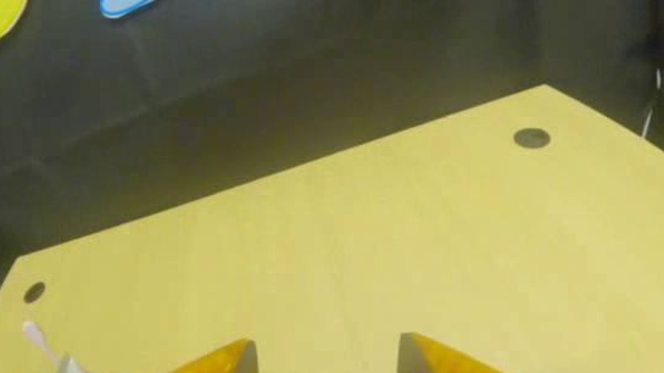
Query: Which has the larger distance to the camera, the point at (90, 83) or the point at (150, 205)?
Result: The point at (150, 205) is the farther one.
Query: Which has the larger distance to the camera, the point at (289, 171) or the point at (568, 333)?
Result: The point at (289, 171) is the farther one.
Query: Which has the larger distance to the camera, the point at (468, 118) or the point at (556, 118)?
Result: The point at (468, 118) is the farther one.
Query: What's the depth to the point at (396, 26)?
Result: I'd estimate 53.6 centimetres.
